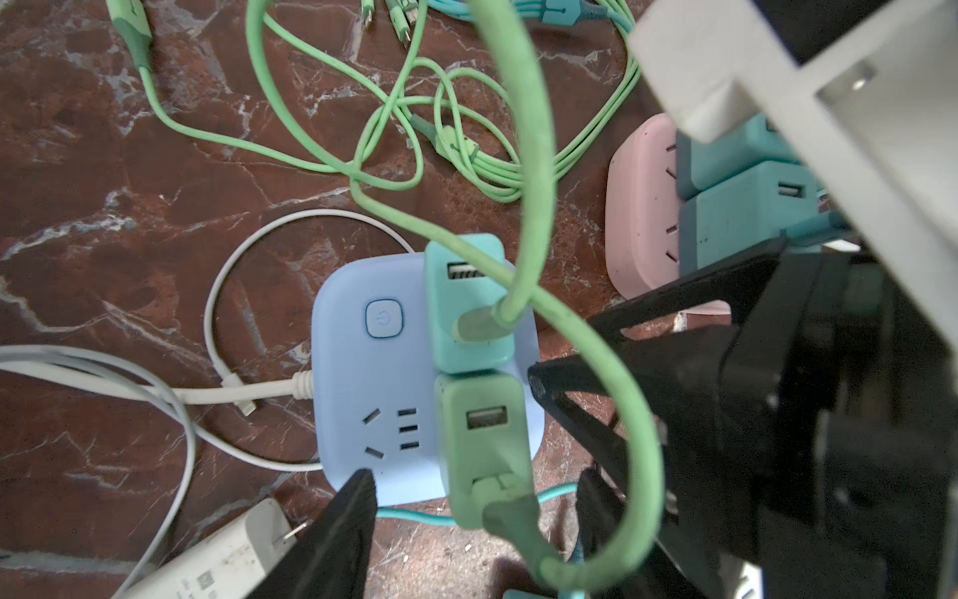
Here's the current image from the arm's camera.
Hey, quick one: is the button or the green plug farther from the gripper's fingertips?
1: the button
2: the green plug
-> 1: the button
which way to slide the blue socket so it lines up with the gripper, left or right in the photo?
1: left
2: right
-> 2: right
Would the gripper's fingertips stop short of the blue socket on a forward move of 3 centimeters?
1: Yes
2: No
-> 1: Yes
